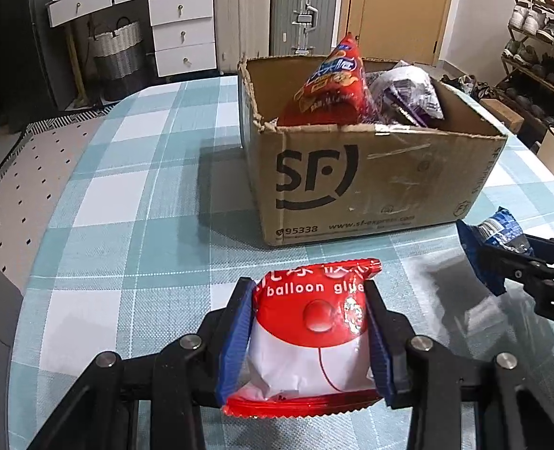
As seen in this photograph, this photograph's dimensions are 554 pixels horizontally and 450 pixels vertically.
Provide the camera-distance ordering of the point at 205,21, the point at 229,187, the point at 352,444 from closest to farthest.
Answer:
the point at 352,444, the point at 229,187, the point at 205,21

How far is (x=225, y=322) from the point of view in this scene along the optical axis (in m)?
0.09

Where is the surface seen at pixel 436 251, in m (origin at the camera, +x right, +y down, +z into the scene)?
(0.136, 0.025, 0.225)

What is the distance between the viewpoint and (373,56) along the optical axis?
6.253ft

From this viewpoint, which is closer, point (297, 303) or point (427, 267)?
point (297, 303)

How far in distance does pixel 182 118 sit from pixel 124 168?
117 millimetres

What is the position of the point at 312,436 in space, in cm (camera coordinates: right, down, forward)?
(1.7, 12.5, 13.9)

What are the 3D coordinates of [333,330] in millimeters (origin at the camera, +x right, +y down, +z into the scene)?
(19, 37, 98)

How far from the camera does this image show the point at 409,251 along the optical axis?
0.743 feet

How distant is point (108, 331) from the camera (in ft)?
0.59

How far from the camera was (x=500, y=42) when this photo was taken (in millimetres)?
1254

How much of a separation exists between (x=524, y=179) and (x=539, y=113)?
50.92 inches

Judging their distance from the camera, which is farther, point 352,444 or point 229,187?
point 229,187

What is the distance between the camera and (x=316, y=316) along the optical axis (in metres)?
0.10

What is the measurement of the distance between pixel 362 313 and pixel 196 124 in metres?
0.34

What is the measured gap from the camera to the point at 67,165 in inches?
41.19

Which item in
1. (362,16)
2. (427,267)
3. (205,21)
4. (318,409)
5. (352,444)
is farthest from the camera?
(362,16)

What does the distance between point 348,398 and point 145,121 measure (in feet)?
1.36

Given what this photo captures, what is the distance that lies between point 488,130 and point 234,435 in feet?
0.95

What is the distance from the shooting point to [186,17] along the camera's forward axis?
117.8 cm

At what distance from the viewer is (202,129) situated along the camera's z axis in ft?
1.16

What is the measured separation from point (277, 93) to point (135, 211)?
0.18 metres

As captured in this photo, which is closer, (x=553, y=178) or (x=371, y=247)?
(x=371, y=247)
